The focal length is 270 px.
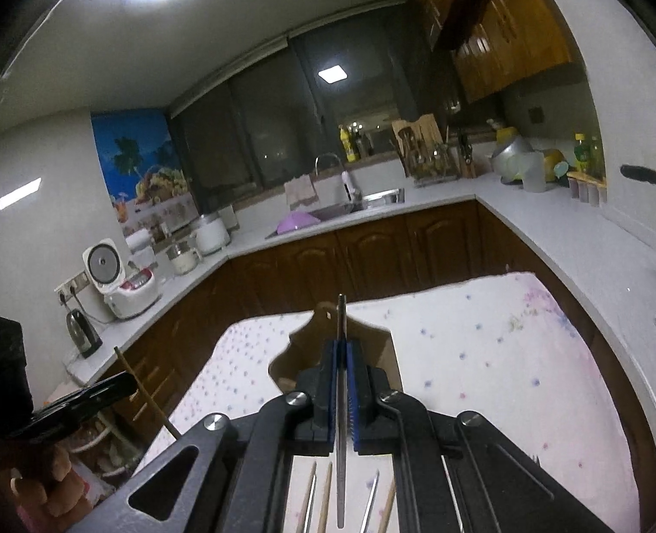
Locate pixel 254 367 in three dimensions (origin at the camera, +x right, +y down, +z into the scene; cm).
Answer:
(-16.3, 22.0, 53.9)

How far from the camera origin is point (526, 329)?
35.4 centimetres

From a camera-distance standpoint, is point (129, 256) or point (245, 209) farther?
point (245, 209)

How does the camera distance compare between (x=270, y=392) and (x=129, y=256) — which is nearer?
(x=270, y=392)

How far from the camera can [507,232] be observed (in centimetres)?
71.5

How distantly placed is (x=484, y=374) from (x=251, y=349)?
51.4 cm

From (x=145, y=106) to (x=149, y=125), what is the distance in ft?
0.650

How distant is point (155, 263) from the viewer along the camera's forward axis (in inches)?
62.60

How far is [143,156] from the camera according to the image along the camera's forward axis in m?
1.684

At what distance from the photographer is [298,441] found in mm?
63

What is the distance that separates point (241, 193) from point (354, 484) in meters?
2.268

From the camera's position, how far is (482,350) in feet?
1.208

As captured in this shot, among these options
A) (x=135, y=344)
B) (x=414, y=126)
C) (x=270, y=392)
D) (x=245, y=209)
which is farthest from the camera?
(x=245, y=209)

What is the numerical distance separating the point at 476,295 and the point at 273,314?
1.392 metres

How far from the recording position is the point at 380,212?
122.4cm

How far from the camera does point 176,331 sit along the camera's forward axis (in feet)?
3.678

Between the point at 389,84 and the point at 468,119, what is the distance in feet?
1.976

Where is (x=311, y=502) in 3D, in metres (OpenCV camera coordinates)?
(-0.025, 0.295, 0.234)

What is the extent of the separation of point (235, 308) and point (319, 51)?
196.3cm

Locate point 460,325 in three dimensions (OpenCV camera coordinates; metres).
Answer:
(0.246, 0.109, 0.442)

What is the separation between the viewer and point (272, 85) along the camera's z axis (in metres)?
1.731

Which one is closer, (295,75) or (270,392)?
(270,392)

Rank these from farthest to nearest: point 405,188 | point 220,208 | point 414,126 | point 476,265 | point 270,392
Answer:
point 220,208 → point 405,188 → point 414,126 → point 476,265 → point 270,392
